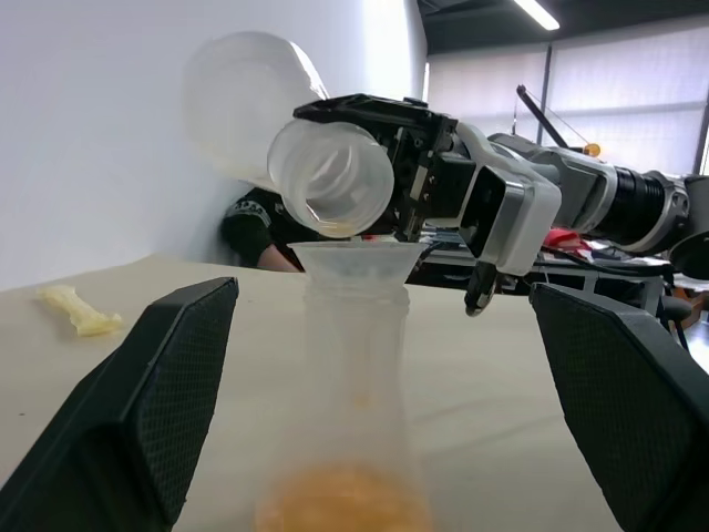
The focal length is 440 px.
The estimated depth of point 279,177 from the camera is 23 centimetres.
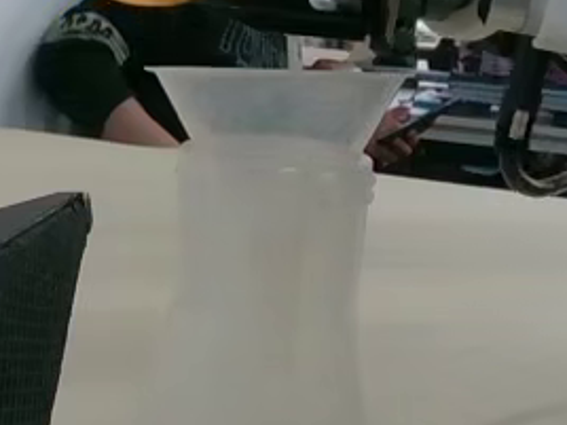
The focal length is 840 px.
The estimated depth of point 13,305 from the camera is 8 centimetres.
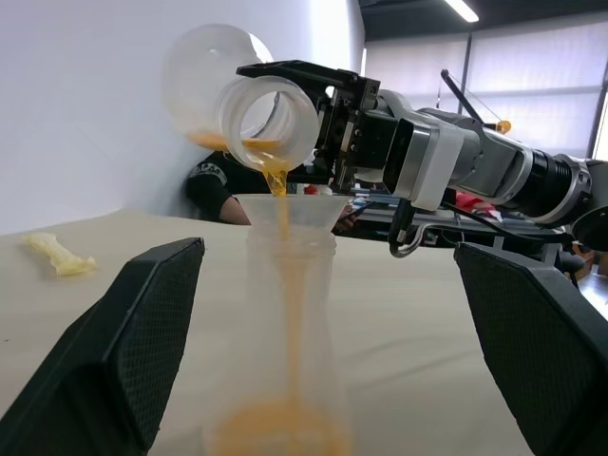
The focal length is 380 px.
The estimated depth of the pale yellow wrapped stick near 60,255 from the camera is 50 centimetres.
